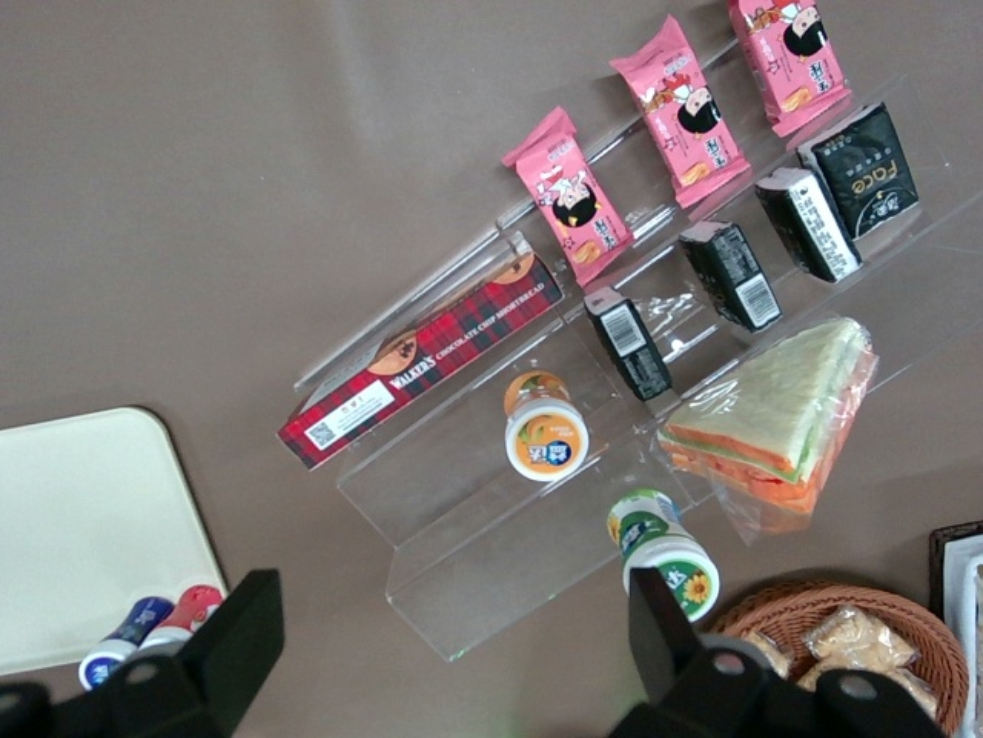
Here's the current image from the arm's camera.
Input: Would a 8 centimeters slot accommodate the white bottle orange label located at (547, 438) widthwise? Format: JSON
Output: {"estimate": true}
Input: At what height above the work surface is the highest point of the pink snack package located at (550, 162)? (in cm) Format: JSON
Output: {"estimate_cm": 6.9}
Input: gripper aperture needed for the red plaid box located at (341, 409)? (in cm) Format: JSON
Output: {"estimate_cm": 4.5}
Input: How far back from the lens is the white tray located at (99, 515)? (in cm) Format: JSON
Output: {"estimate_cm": 59.3}
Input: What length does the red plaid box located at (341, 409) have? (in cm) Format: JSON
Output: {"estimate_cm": 23.6}
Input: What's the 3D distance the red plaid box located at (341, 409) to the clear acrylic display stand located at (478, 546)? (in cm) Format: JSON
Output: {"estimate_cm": 14.5}
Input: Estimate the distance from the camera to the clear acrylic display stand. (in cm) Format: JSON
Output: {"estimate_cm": 44.1}
